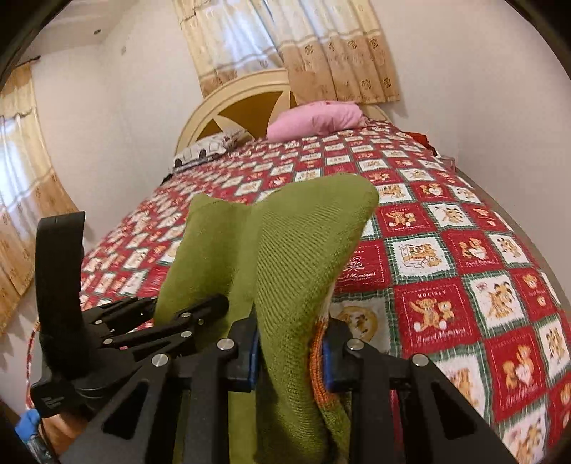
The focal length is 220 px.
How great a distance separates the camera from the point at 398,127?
1.341 meters

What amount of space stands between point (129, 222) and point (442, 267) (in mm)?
1224

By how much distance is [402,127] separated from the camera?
52.39 inches

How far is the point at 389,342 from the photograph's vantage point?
185 millimetres

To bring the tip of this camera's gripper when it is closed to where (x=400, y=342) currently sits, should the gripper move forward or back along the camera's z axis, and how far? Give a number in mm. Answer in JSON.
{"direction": "forward", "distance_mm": 51}

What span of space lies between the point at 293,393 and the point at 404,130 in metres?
1.828

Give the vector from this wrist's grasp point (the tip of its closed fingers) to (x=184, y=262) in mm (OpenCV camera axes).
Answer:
(-86, -24, 41)

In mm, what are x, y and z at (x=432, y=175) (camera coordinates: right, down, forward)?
(360, -178, 436)

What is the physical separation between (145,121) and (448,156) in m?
2.755

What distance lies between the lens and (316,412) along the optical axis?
69mm

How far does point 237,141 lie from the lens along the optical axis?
146.8 cm

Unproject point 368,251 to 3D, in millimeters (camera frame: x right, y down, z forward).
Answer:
(115, 7, 294)

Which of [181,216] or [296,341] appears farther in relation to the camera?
[181,216]

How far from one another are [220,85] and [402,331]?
187.9cm

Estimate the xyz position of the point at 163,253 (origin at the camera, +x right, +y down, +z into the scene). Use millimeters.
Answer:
(-297, 15, 473)

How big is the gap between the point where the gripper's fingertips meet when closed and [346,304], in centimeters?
13.2

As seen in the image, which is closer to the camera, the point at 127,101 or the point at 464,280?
the point at 464,280

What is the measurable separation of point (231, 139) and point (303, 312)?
5.145 feet

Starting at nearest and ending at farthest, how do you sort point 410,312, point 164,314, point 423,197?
point 164,314
point 410,312
point 423,197

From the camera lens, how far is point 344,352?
73mm

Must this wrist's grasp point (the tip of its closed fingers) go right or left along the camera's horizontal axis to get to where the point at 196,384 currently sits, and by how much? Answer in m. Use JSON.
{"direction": "left", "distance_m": 0.029}

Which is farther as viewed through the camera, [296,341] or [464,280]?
[464,280]

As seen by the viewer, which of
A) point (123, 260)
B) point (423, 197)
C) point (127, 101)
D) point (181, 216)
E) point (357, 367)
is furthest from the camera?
point (127, 101)

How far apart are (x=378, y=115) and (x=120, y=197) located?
2.326 metres

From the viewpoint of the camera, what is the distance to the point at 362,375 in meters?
0.059

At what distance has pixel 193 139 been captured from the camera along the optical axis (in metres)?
1.615

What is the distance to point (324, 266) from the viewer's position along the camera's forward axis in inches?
3.35
